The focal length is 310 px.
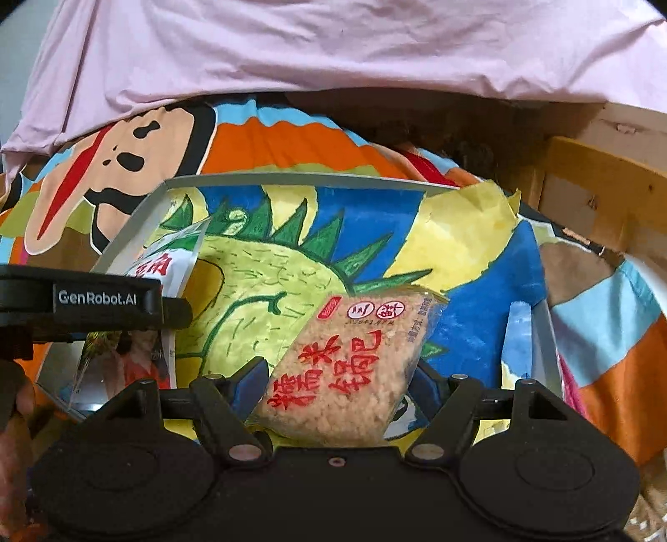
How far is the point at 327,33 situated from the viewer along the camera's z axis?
1.005ft

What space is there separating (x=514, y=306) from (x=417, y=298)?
0.083 meters

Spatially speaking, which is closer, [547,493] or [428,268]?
[547,493]

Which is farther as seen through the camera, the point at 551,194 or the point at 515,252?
the point at 551,194

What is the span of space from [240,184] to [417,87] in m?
0.246

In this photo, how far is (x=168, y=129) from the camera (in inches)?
13.69

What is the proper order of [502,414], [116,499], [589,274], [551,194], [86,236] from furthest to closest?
[551,194], [86,236], [589,274], [502,414], [116,499]

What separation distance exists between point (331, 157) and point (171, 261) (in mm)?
209

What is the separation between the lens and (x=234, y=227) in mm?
283

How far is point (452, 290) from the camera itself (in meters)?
0.222

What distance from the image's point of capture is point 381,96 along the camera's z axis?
41.0 centimetres

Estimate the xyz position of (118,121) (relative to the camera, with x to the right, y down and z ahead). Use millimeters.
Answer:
(-369, -284, 376)

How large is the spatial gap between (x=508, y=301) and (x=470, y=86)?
0.914 ft

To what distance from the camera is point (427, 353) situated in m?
0.191

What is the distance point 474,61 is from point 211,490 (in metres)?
0.440

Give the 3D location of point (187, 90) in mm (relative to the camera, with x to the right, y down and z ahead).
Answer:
(-223, -298, 361)

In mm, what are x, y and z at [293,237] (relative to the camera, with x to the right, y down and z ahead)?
(-37, -44, 268)

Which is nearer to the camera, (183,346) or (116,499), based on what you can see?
(116,499)

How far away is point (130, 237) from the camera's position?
260 mm

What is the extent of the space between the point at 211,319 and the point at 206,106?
1.117 ft

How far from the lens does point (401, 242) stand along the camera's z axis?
25.6cm

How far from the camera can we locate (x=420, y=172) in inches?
12.98

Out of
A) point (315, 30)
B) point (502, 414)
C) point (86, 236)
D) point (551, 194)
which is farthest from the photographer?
point (551, 194)
